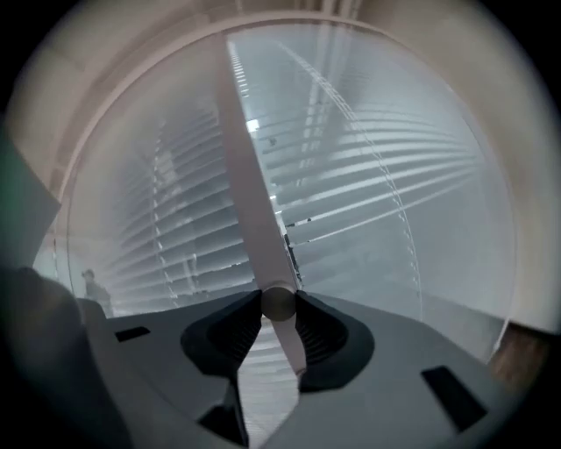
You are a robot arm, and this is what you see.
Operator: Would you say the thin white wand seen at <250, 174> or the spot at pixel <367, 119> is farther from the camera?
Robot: the spot at pixel <367, 119>
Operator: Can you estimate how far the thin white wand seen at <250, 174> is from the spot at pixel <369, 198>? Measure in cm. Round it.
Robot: roughly 12 cm
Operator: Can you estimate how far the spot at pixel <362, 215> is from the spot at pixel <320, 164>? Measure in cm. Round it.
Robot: roughly 7 cm
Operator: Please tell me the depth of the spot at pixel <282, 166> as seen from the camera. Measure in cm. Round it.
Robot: roughly 13 cm
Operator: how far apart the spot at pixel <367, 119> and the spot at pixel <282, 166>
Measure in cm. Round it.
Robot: roughly 15 cm
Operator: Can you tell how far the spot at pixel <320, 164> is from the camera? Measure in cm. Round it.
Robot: roughly 13 cm
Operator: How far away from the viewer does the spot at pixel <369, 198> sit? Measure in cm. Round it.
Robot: roughly 13 cm
